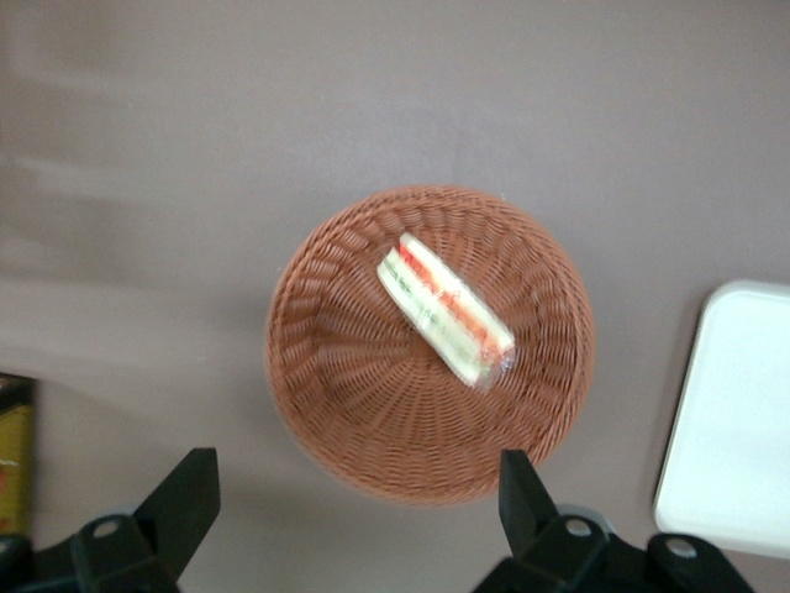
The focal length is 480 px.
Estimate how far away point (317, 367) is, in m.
0.475
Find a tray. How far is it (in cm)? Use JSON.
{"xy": [735, 419], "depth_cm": 48.3}
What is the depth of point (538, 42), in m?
0.436
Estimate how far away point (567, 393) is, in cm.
43.3
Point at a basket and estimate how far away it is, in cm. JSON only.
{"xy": [333, 395], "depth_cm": 48.3}
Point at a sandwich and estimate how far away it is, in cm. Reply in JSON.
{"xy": [444, 309], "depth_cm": 38.2}
